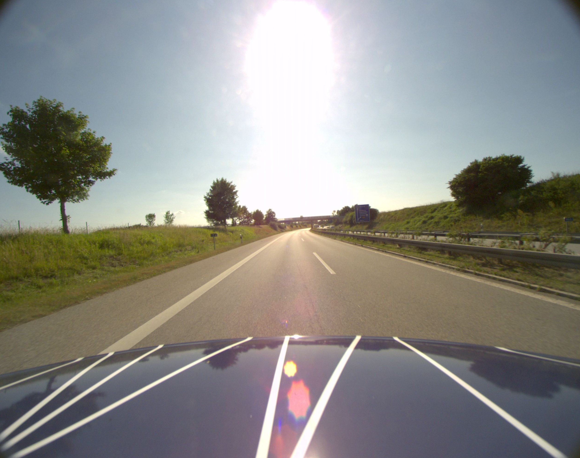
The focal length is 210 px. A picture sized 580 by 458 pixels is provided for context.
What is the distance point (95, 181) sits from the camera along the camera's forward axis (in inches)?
510

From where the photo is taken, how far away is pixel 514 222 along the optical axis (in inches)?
898

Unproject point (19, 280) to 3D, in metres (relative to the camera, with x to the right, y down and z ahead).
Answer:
(-9.03, 1.72, 6.87)

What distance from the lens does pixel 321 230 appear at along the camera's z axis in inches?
2004

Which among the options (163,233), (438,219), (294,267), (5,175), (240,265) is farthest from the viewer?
(438,219)

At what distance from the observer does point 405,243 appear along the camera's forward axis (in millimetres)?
11071

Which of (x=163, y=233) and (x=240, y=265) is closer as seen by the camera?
(x=240, y=265)

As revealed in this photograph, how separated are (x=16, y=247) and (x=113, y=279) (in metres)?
4.38

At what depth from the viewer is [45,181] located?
10.9 meters

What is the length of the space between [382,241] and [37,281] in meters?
16.5

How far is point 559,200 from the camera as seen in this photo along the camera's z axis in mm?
20712

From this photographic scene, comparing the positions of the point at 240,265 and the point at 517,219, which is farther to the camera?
the point at 517,219

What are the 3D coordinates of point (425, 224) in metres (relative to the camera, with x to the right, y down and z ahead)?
(23.72, -0.74, 37.31)

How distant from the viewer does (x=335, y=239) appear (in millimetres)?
26595

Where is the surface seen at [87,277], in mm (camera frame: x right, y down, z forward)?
(-8442, 2010, 8619)

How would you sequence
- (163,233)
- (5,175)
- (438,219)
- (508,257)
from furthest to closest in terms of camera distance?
(438,219), (163,233), (5,175), (508,257)

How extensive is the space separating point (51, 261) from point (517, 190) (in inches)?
1676

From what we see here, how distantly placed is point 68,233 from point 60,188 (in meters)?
2.79

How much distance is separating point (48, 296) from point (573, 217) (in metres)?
33.8

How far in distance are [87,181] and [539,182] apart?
1672 inches

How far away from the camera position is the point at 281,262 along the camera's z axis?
33.6ft

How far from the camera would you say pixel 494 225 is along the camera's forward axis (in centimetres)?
2443

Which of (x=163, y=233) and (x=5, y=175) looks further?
(x=163, y=233)
